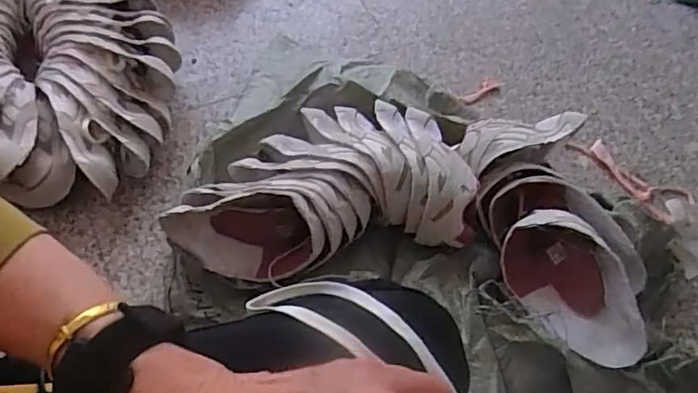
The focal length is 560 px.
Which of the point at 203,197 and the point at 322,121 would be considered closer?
the point at 203,197

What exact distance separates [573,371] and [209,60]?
703 mm

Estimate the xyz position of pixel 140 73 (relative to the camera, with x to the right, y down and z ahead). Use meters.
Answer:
(-0.291, -0.172, 0.792)

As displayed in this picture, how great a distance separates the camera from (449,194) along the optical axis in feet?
2.304

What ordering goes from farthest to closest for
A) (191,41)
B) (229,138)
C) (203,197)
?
(191,41), (229,138), (203,197)

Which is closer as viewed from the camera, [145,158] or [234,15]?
[145,158]

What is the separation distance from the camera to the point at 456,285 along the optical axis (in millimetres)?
721

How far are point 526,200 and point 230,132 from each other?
403 millimetres

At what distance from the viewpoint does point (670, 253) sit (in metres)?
0.784

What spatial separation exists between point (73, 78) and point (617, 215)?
73.0 centimetres

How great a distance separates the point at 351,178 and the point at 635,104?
21.41 inches

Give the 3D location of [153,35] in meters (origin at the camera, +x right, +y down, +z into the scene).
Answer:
(-0.273, -0.225, 0.794)

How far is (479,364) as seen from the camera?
68.5 cm

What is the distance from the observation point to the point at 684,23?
102.0cm

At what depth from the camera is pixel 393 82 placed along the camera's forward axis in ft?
2.796

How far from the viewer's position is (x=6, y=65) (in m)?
0.761

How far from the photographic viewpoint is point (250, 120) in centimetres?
76.8

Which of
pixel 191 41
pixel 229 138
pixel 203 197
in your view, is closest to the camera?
pixel 203 197

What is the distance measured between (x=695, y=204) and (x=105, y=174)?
833 mm

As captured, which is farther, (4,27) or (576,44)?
(576,44)

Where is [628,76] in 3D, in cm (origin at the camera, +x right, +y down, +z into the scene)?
(47.8, -20.5, 96.0)

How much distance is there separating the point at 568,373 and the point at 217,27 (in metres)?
0.747

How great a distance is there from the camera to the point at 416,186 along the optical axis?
27.39 inches
